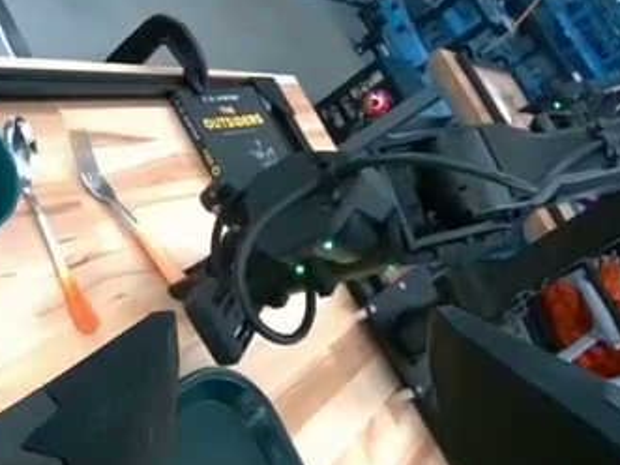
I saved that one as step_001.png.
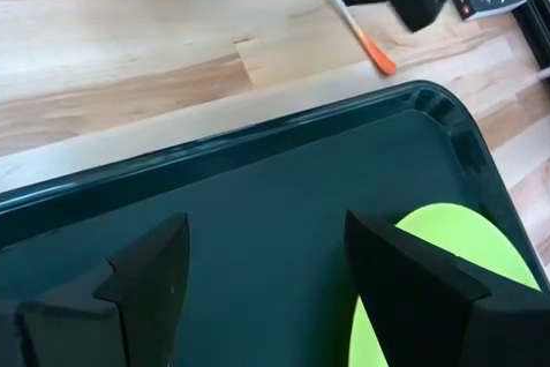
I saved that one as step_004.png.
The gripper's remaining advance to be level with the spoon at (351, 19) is 274 mm.
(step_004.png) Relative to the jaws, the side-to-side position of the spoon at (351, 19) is 98 mm to the right.
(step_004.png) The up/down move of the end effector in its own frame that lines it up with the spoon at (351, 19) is 63 mm up.
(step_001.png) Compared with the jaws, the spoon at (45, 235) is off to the left.
